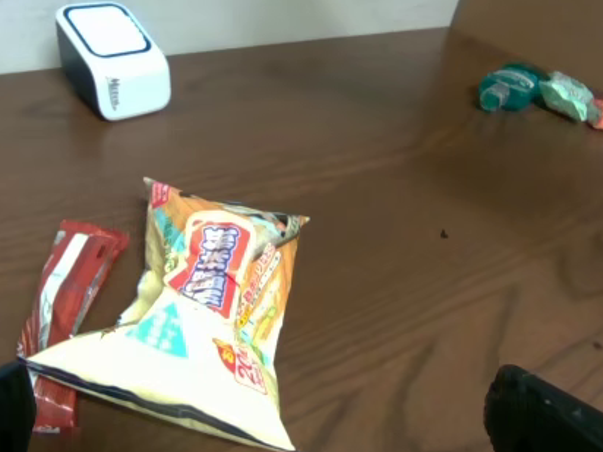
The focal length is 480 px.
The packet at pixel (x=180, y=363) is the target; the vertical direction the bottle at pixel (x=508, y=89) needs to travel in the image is down.
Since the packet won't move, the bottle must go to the left in the image to meet it.
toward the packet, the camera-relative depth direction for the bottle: closer
